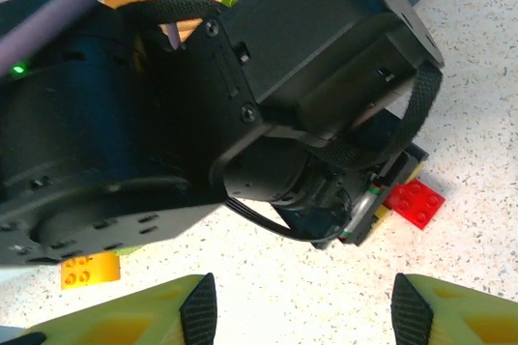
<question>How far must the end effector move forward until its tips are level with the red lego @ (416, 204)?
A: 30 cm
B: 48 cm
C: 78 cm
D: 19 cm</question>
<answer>D</answer>
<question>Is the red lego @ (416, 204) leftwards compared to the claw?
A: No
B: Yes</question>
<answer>A</answer>
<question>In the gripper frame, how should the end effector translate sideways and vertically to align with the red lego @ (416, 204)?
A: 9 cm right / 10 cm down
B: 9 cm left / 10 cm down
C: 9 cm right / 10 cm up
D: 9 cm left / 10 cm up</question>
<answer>A</answer>
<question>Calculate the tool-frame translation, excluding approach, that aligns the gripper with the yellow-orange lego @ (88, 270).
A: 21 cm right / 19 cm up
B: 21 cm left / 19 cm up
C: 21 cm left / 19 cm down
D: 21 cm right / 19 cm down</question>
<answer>C</answer>
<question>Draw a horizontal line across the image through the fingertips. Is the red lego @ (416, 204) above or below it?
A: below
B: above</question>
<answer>B</answer>
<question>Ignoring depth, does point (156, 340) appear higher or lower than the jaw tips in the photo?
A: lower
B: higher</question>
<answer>A</answer>
